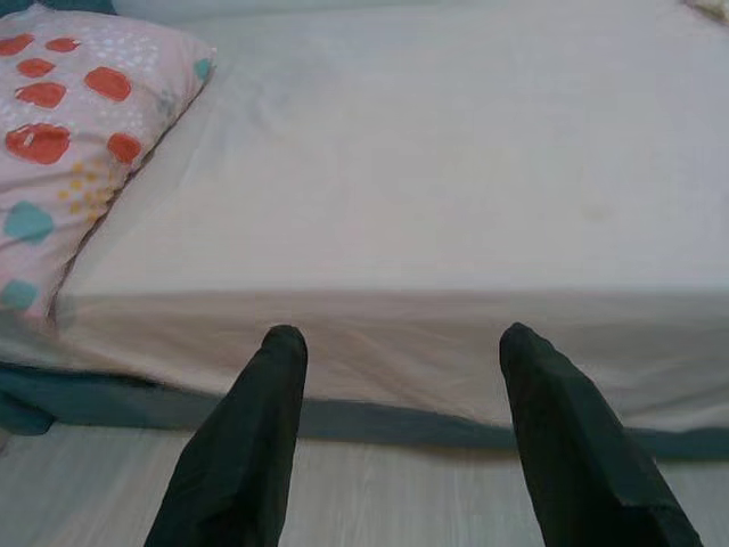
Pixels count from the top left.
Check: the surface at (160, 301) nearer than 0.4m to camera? no
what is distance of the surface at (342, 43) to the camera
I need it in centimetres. 89.7
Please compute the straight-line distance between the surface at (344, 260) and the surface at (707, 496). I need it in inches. 26.6
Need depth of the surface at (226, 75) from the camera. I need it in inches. 34.4
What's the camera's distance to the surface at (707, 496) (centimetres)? 70.9
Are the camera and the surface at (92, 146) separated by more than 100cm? no
